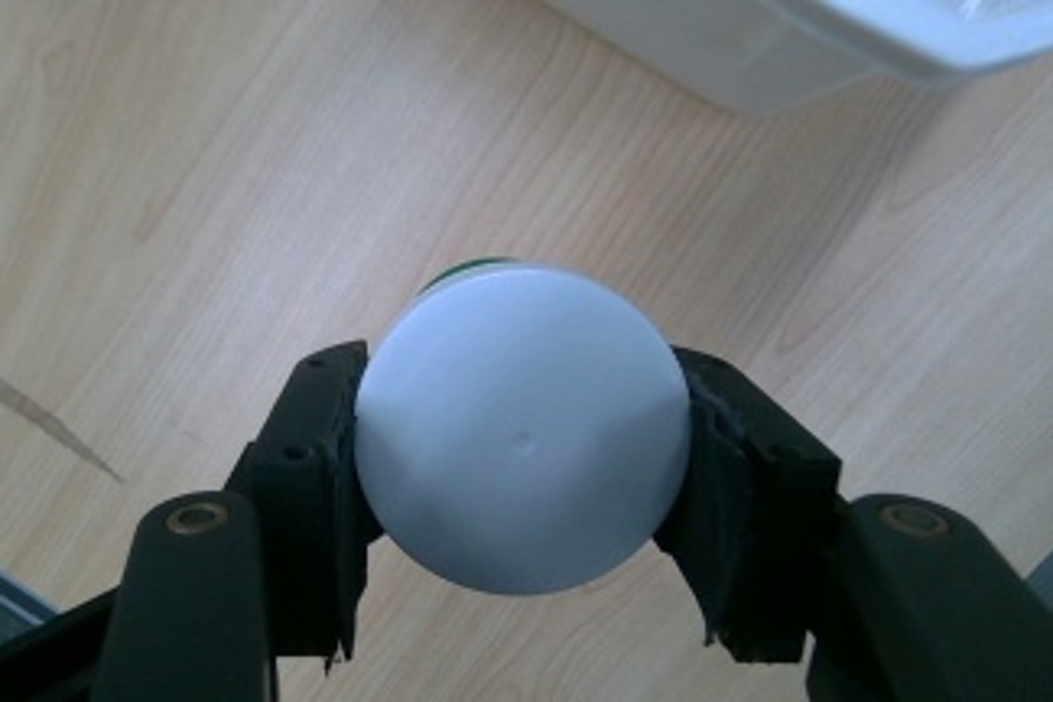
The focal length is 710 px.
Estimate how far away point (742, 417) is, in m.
0.083
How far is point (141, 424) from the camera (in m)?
0.287
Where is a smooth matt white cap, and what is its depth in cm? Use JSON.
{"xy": [528, 424], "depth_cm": 9.0}
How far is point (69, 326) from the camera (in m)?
0.282
